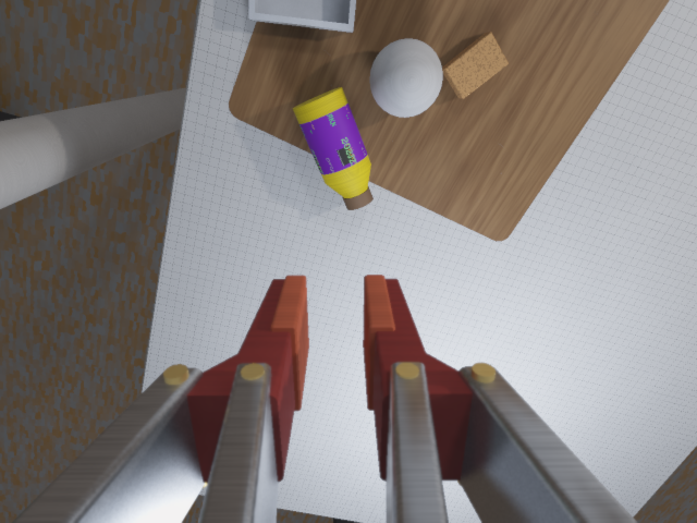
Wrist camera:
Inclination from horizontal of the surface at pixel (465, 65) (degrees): 0
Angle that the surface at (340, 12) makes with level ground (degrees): 0
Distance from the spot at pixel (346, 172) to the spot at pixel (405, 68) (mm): 105
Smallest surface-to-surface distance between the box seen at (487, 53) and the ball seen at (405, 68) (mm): 9
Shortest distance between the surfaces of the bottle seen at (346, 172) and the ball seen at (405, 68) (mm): 24
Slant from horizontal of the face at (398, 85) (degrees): 22
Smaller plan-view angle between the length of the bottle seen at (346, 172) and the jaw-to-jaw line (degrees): 68
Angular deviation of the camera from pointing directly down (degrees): 25
